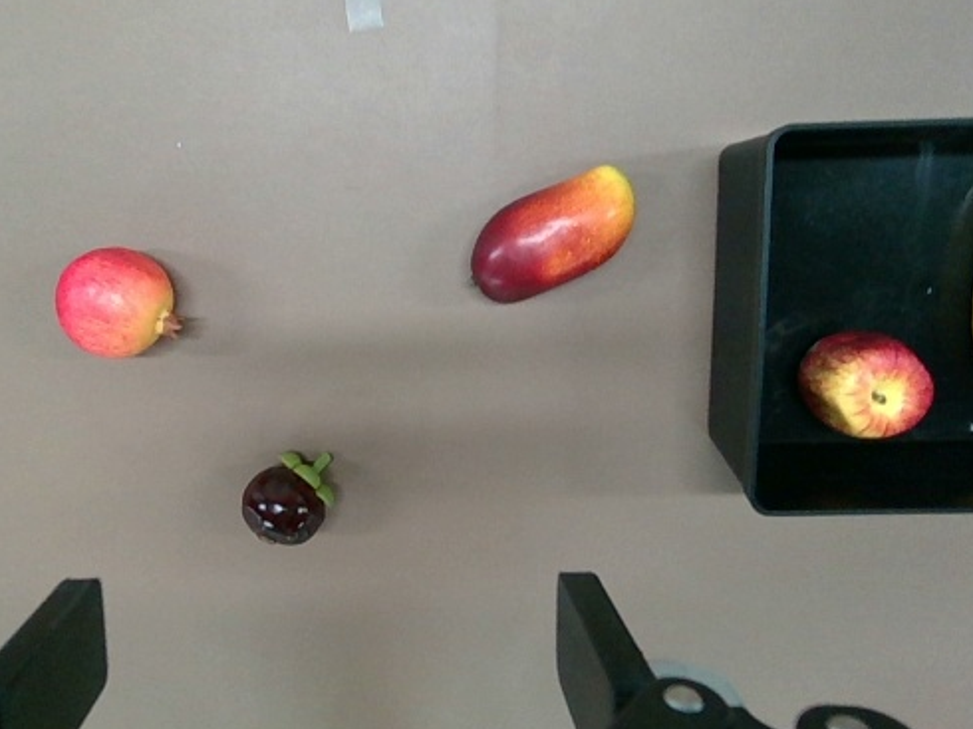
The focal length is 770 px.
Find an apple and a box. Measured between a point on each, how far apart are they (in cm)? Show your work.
Apple: at (864, 386), depth ≈ 49.7 cm
Box: at (739, 314), depth ≈ 50.2 cm
Offset across the image ≈ 9.2 cm
Depth offset = 50.2 - 49.7 = 0.5 cm
Total distance = √(offset across the image² + depth offset²) = √(9.2² + 0.5²) = 9.2 cm
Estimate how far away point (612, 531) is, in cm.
59.3
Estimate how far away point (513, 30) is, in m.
0.527
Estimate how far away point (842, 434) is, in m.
0.569
